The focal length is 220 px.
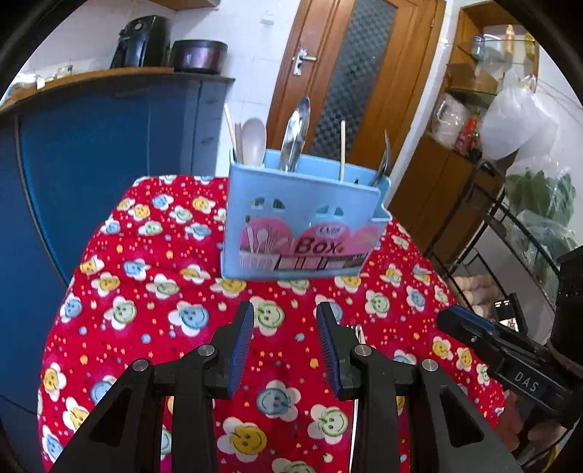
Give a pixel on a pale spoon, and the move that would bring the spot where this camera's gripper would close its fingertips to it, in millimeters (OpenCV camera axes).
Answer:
(254, 142), offset (-32, -139, 71)

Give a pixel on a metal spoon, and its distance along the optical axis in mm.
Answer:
[296, 134], 208 mm

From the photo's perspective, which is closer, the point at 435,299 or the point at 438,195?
the point at 435,299

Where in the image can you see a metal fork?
[359,333]

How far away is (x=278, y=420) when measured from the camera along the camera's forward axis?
0.472ft

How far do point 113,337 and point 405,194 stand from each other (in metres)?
1.394

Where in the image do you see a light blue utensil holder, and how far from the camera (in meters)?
(299, 226), 0.210 meters

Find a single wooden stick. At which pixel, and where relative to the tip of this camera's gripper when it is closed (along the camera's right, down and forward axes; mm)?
[342,151], offset (64, -147, 105)

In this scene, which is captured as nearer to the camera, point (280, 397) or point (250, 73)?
point (280, 397)

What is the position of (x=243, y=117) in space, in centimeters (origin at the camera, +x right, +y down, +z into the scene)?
(-26.6, -81.5, 120.3)

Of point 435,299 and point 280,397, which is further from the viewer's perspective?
point 435,299

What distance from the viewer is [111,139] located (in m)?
0.407

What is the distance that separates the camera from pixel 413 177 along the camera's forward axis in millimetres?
1099

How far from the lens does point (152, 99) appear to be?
498 mm

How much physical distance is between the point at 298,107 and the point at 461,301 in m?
0.478

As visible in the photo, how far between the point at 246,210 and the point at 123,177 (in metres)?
0.592

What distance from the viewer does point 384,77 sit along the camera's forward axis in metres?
0.947

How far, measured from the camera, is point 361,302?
0.859ft

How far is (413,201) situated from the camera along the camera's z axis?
1075 mm

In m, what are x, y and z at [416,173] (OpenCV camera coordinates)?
(0.730, -0.426, 1.067)

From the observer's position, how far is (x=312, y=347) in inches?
8.05

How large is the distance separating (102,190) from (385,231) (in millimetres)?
713

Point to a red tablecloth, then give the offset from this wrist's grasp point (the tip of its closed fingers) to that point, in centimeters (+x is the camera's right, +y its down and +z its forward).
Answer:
[145,276], offset (-16.3, -0.3, 9.2)
